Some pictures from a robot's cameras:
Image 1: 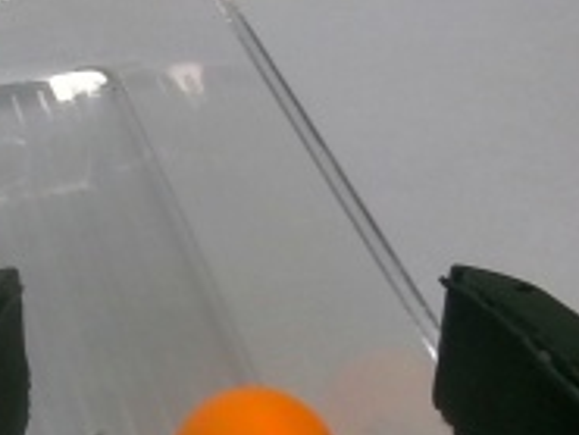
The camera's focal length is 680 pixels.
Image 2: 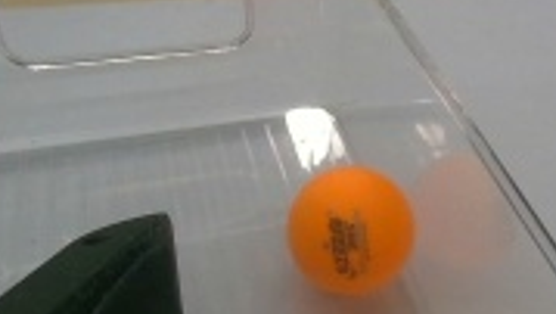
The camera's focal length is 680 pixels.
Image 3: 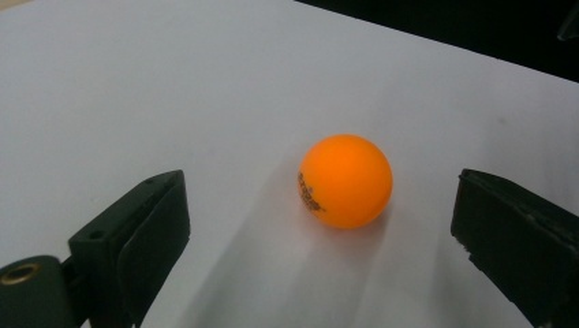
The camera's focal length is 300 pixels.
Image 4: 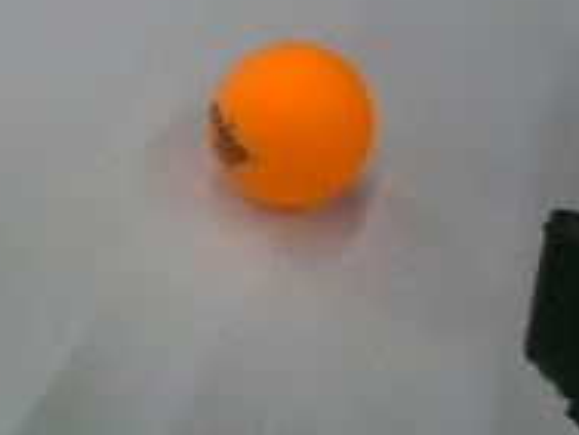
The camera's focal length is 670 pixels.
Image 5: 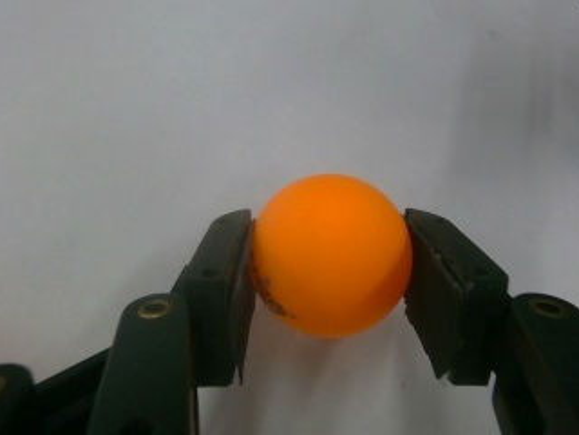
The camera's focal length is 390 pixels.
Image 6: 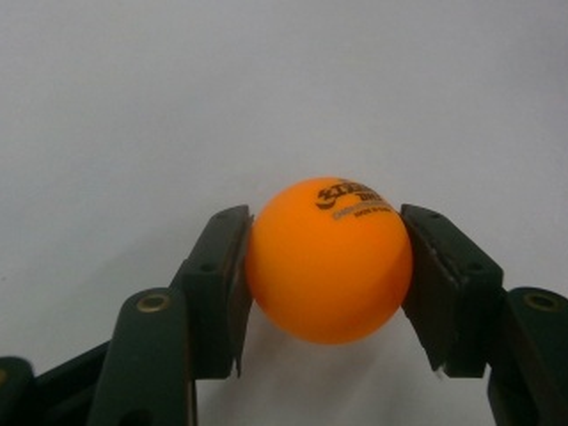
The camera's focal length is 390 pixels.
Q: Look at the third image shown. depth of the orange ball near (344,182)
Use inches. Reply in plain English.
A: Seen from the camera, the orange ball near (344,182) lies at a depth of 4.4 inches.
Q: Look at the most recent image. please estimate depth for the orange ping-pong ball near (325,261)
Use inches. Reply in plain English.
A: The orange ping-pong ball near (325,261) appears at a camera distance of 2.6 inches.
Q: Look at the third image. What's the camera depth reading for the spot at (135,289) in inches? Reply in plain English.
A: The spot at (135,289) sits 2.5 inches from the camera.
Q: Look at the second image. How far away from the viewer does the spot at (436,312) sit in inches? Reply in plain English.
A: In camera coordinates, the spot at (436,312) has a depth of 8.6 inches.
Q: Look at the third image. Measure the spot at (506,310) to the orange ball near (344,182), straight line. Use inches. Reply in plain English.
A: The orange ball near (344,182) lies at a distance from the spot at (506,310) of about 3.4 inches.
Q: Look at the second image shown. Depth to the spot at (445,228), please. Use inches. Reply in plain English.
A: Measured from the camera, the spot at (445,228) is 9.7 inches away.
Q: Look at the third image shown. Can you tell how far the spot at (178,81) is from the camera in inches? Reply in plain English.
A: Measured from the camera, the spot at (178,81) is 7.9 inches away.
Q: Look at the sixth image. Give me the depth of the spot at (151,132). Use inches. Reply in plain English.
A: The range from the camera to the spot at (151,132) is 6.1 inches.
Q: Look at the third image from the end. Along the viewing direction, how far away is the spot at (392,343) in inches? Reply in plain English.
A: The camera is separated from the spot at (392,343) by 6.3 inches.
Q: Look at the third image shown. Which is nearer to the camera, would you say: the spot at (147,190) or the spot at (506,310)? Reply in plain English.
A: Weighing the spot at (147,190) against the spot at (506,310) for camera distance, the nearer is the spot at (147,190).
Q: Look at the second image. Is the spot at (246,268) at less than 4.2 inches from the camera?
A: no
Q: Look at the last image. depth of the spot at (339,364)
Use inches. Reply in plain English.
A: The camera's distance to the spot at (339,364) comes out to 4.8 inches.
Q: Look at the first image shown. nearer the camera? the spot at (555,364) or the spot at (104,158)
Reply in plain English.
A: Of the spot at (555,364) and the spot at (104,158), the one in front from the camera's view is the spot at (555,364).
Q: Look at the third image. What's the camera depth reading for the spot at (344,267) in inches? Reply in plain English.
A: From the lens, the spot at (344,267) is about 5.0 inches away.
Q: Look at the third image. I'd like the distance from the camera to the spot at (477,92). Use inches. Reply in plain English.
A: The spot at (477,92) is at a depth of 8.5 inches.
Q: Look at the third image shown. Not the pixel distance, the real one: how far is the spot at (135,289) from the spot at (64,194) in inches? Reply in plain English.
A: The straight-line distance between the spot at (135,289) and the spot at (64,194) is 4.2 inches.
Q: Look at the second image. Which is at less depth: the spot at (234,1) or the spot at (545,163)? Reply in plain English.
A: Looking at the spot at (234,1) and the spot at (545,163), what sits nearer the lens is the spot at (545,163).
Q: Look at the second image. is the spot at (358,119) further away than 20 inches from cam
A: no
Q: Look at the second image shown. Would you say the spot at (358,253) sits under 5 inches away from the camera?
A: no
